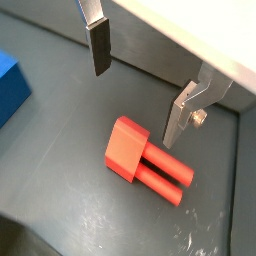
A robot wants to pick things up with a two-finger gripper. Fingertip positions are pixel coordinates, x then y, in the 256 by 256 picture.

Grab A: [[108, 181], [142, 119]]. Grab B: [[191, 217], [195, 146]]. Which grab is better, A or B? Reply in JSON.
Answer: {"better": "A", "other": "slips"}

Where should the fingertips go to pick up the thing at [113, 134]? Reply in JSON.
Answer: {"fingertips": [[121, 193], [154, 124]]}

